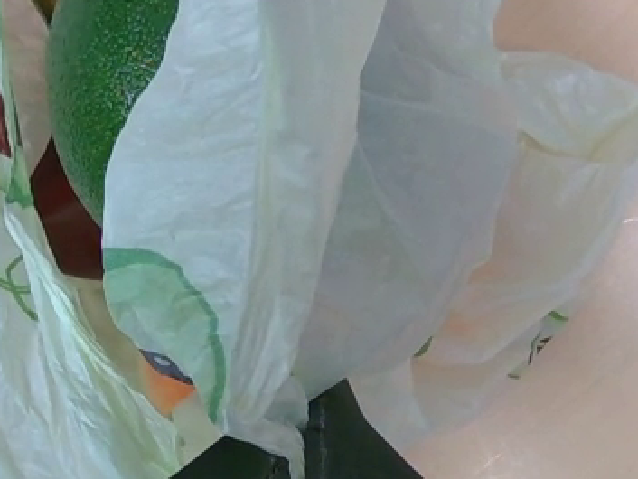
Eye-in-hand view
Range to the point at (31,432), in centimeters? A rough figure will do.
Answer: 19
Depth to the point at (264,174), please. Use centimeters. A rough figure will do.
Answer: 10
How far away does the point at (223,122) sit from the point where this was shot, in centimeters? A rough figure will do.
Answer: 10
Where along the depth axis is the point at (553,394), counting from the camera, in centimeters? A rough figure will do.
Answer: 30
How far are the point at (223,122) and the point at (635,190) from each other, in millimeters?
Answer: 228
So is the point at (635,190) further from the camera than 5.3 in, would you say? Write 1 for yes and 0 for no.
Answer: 1
